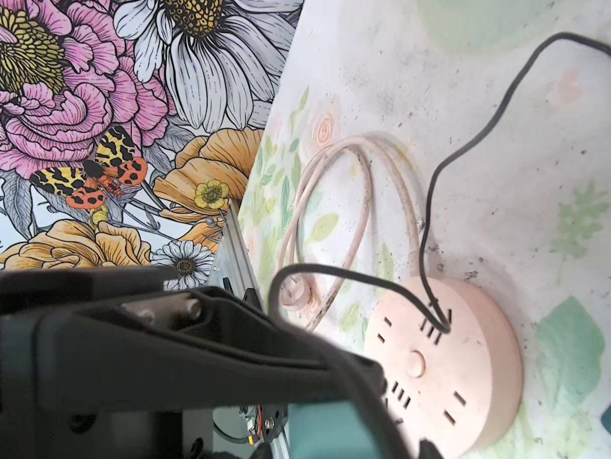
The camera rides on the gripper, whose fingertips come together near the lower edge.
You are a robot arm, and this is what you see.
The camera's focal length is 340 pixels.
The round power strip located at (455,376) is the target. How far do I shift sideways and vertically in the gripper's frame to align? right by 5.9 cm, down by 4.4 cm
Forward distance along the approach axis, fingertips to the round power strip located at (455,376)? 7.5 cm
